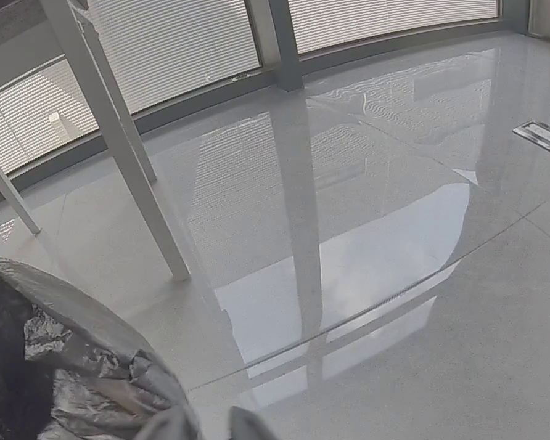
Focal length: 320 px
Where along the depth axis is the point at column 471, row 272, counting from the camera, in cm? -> Approx. 41.6 cm
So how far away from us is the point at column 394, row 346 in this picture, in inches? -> Approx. 14.1 in
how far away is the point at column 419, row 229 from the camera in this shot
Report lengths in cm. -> Approx. 49.4 cm
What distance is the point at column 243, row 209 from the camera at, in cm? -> Approx. 60.5 cm
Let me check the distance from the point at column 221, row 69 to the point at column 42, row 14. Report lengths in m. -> Approx. 0.957 m
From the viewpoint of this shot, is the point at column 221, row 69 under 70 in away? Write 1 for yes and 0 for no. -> 1
